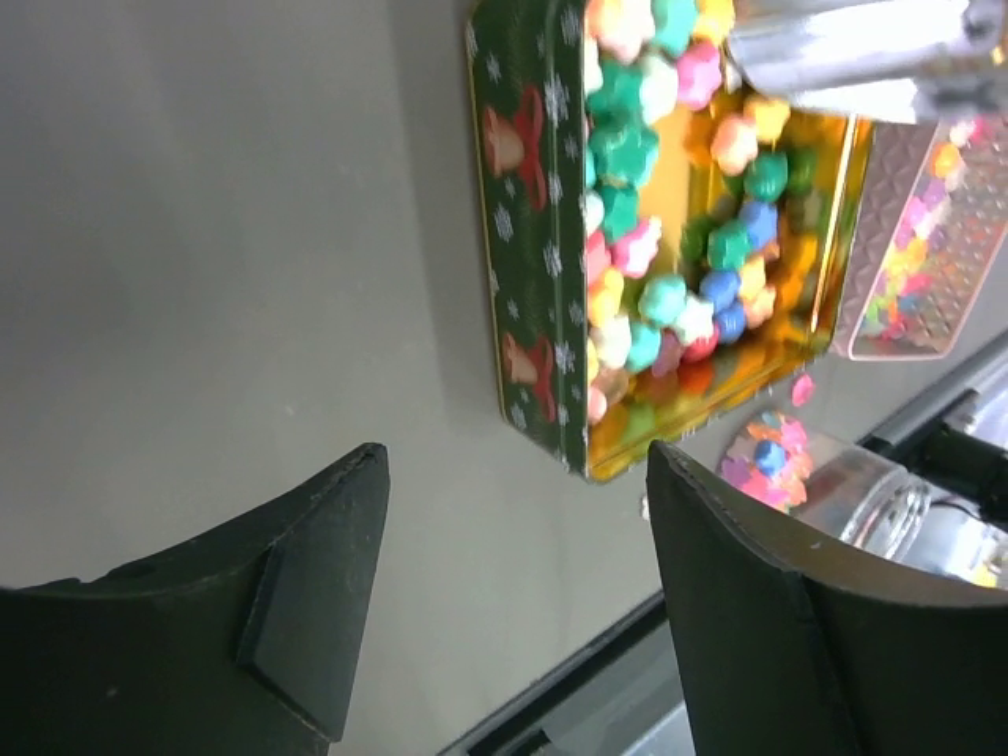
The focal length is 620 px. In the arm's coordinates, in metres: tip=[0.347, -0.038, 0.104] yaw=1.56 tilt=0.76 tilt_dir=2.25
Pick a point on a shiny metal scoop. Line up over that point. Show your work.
Shiny metal scoop: pixel (901, 62)
Spot straight below the gripper: (368, 350)
Offset right in the image ≈ 0.182 m
Offset up in the image ≈ 0.091 m
Image right, in the arm's axes = (cos(yaw), sin(yaw)) = (cos(1.56), sin(1.56)) = (0.011, 1.000)
Image up, in the arm's axes = (-sin(yaw), cos(yaw)) = (-1.000, 0.011)
Move = offset right × image right + offset up × image up = 0.182 × (0.011, 1.000) + 0.091 × (-1.000, 0.011) = (-0.089, 0.183) m
New position = tip + move = (0.347, -0.038) + (-0.089, 0.183) = (0.258, 0.145) m
Length of the move = √((-0.089)² + 0.183²) = 0.203 m
Lined up already (within 0.02 m)? 0.203 ≥ 0.02, so no
